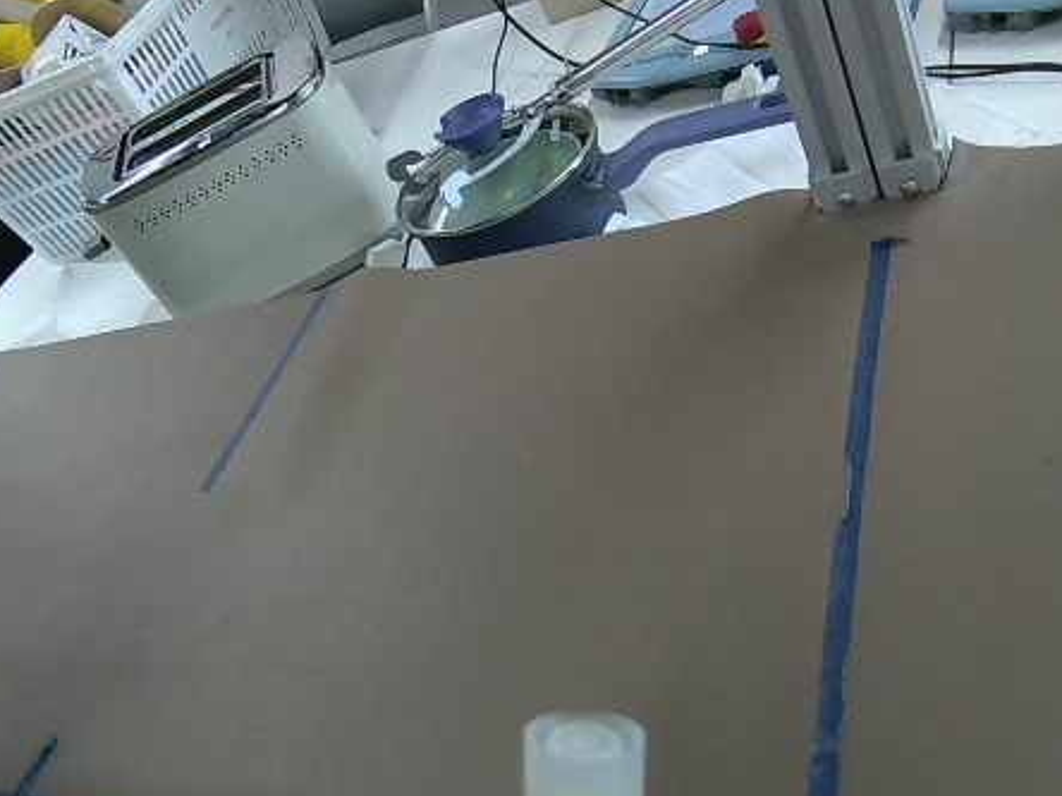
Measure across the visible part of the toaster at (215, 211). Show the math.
Actual size ≈ 24.0 cm
Opposite edges: (128, 261), (367, 125)
Apparent size = √((367 - 128)² + (261 - 125)²) = 275 px
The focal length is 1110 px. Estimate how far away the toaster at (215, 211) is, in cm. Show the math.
Depth = focal length × actual size / apparent size = 1110 × 24.0 / 275 = 96.9 cm
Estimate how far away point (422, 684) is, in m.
0.49
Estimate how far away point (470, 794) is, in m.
0.44
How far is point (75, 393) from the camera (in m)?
0.88
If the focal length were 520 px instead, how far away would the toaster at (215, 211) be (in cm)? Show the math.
Depth = focal length × actual size / apparent size = 520 × 24.0 / 275 = 45.4 cm
